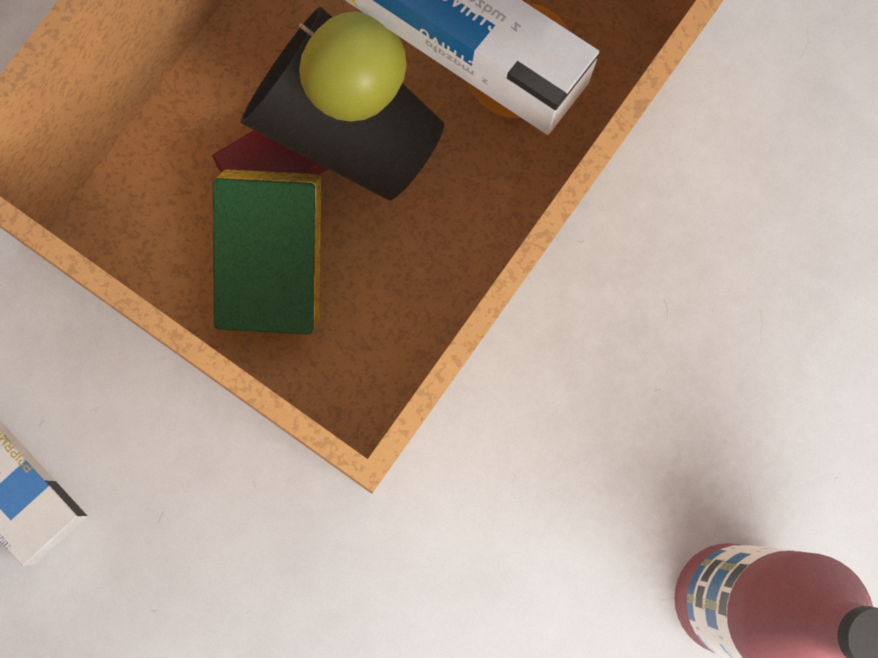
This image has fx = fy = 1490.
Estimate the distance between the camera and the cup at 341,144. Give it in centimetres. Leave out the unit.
94.2

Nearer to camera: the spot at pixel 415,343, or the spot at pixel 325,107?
spot at pixel 325,107

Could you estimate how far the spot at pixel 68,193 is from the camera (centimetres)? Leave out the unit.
101.3

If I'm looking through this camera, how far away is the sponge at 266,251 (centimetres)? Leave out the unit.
97.5

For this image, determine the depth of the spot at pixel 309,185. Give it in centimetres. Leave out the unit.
95.9

